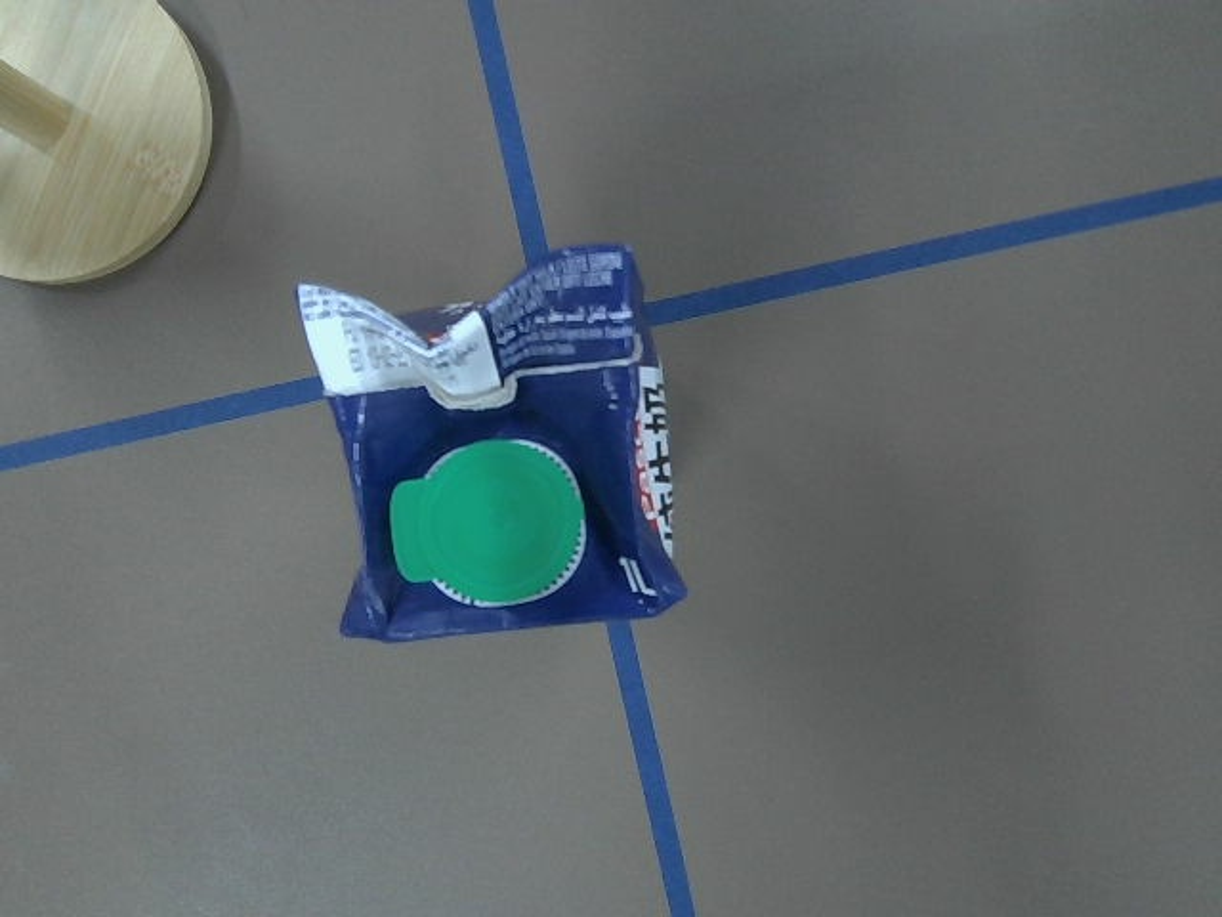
how wide would u say the cap is
I need it in centimeters. Return JSON. -> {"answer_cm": 3.7}
Checking: how far is the gable seen at (478, 335) from the milk seen at (505, 478)? I need it in centimeters. Return JSON. -> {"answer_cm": 2.7}
